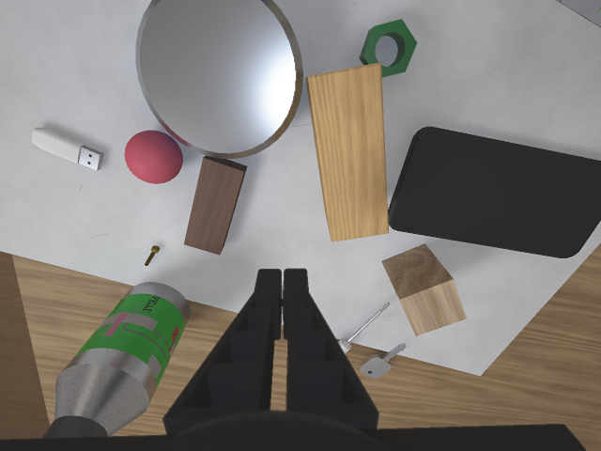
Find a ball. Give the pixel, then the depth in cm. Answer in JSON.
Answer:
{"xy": [153, 157], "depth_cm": 16.8}

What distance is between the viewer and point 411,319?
7.95 inches

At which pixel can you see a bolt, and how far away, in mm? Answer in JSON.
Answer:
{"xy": [154, 251], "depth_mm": 224}

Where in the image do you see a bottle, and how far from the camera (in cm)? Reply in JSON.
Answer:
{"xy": [119, 364], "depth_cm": 17.7}

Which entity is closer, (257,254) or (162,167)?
(162,167)

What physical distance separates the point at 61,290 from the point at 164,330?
0.368 ft

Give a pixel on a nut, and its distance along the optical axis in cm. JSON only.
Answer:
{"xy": [401, 41], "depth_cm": 16.4}

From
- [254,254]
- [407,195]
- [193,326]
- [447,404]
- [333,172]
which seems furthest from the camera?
[447,404]

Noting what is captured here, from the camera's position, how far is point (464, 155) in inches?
7.57

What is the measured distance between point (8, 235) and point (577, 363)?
20.49 inches

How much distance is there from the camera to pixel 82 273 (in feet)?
0.80

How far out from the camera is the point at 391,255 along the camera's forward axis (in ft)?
0.77

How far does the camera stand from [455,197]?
205 mm

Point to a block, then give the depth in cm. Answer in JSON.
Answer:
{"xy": [350, 149], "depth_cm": 15.2}

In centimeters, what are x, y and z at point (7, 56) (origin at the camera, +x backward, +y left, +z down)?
(-17.3, 17.3, -9.9)

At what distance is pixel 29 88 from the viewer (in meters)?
0.18

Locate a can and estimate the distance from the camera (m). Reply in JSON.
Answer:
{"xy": [220, 73], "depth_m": 0.147}

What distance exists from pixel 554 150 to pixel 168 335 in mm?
301

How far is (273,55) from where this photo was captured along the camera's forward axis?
0.14 m

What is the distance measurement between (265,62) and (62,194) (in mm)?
176

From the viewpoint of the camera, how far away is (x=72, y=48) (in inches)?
6.75

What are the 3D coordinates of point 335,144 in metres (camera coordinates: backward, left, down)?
(-0.151, -0.018, -0.042)

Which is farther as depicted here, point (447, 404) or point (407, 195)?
point (447, 404)
